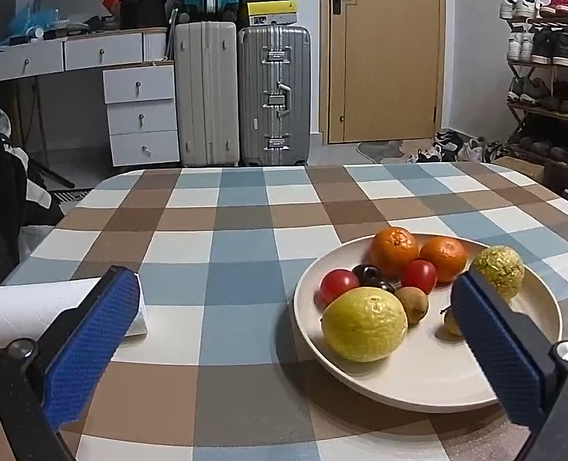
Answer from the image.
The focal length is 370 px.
<question>what is distance of the spot at pixel column 510, row 8 to the camera
Answer in m. Return JSON.</question>
<answer>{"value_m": 1.50}</answer>
<question>Tell me the depth offset from the spot at pixel column 419, row 457 to the spot at pixel column 55, row 205. Answer in m. Return JSON.</question>
<answer>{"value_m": 0.74}</answer>
<question>How far is the spot at pixel column 130, row 85 away from the spot at pixel column 553, row 155, in m? Return JSON.</question>
<answer>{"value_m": 2.23}</answer>
